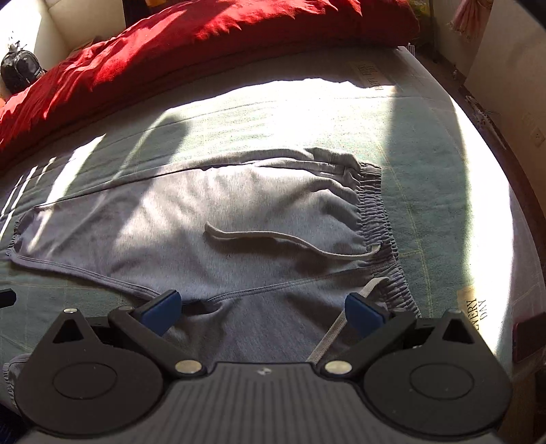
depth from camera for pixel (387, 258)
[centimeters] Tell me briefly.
Pixel (387, 258) sits 31.3 cm from the camera.
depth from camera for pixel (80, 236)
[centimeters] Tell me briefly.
Pixel (80, 236) sits 42.2 cm from the camera.
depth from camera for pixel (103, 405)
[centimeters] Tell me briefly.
Pixel (103, 405) sits 3.7 cm from the camera.
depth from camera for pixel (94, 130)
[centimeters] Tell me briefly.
Pixel (94, 130) sits 56.7 cm from the camera.
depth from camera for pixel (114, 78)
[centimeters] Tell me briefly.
Pixel (114, 78) sits 51.3 cm from the camera.
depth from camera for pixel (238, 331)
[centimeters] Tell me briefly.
Pixel (238, 331) sits 30.9 cm from the camera.
